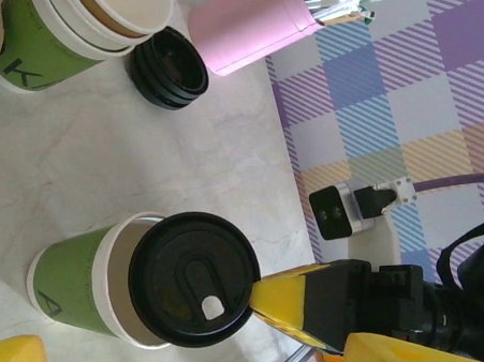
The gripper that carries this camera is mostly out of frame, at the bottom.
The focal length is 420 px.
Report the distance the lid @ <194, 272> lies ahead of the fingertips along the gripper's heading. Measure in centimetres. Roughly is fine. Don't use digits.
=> fifteen centimetres
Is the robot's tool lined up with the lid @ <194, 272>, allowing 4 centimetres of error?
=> no
